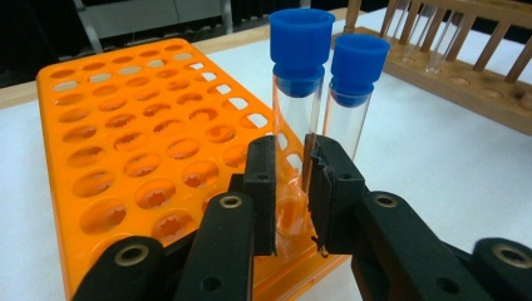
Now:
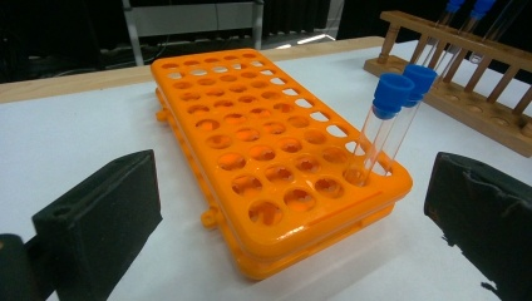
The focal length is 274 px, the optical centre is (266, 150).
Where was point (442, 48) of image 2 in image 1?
[415, 11]
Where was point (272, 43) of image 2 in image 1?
[245, 29]
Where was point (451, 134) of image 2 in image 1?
[434, 117]
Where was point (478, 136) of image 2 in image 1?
[467, 114]
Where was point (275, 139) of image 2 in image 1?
[179, 168]
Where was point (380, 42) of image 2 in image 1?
[349, 13]
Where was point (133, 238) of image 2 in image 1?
on the gripper
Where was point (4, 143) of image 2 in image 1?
out of view
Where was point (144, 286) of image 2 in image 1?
out of view
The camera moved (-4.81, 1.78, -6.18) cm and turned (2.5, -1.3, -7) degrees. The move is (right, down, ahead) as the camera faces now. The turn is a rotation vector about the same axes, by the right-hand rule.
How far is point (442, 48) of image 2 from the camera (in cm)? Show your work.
In image 1: (415, 11)
Lens distortion: small
Corrected for the turn = (415, 11) rotated by (-2.5, 1.3, 7) degrees = (435, 43)
Disparity in x = 435 - 442 = -7 px, too small to triangulate
Depth by eye ≈ 37.8 cm
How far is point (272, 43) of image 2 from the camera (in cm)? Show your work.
In image 1: (245, 29)
Lens distortion: small
Corrected for the turn = (245, 29) rotated by (-2.5, 1.3, 7) degrees = (265, 42)
Disparity in x = 265 - 272 = -7 px, too small to triangulate
Depth by eye ≈ 223.7 cm
